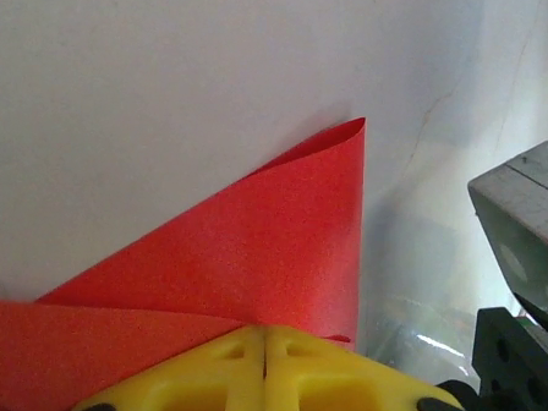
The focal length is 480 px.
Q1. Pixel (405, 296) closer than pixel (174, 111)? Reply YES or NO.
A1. NO

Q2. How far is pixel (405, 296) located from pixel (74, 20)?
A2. 6.0 inches

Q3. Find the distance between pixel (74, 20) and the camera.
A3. 2.0 inches

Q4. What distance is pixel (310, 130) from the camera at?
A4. 3.8 inches

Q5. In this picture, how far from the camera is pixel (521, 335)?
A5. 5.9 inches

